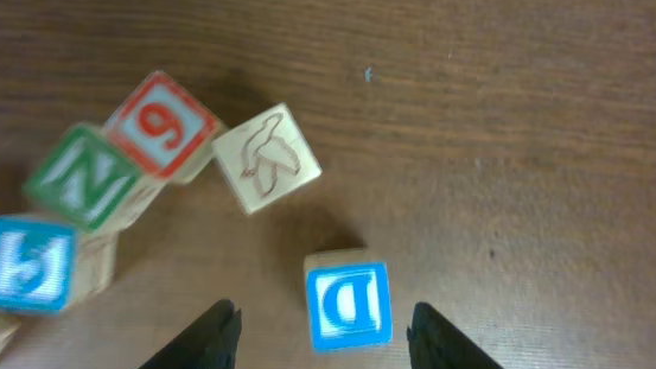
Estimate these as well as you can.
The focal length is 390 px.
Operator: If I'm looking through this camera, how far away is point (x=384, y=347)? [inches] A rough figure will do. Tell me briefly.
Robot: The camera sees point (x=384, y=347) at a depth of 7in.
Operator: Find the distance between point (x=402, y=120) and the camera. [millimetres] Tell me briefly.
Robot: Looking through the camera, point (x=402, y=120) is about 179mm away.
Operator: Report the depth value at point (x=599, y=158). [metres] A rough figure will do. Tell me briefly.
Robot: The distance between the lens and point (x=599, y=158) is 0.19m.
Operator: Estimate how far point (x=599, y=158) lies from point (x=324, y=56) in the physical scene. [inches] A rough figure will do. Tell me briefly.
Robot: The distance from point (x=324, y=56) to point (x=599, y=158) is 6in.
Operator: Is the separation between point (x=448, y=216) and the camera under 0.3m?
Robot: Yes
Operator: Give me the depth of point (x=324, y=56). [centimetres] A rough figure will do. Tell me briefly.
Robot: Point (x=324, y=56) is at a depth of 18cm.
